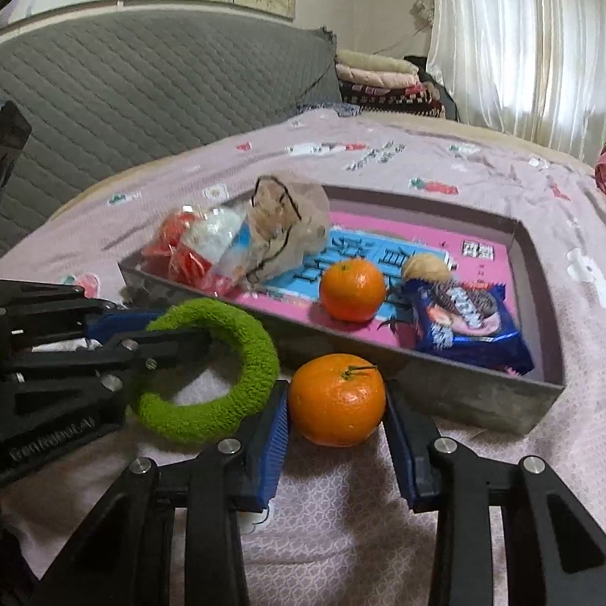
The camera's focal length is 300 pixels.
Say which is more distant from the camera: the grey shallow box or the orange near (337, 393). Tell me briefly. Looks like the grey shallow box.
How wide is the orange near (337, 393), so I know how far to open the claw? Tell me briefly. Maybe 0.035 m.
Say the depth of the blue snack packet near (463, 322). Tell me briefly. I'd estimate 0.140 m.
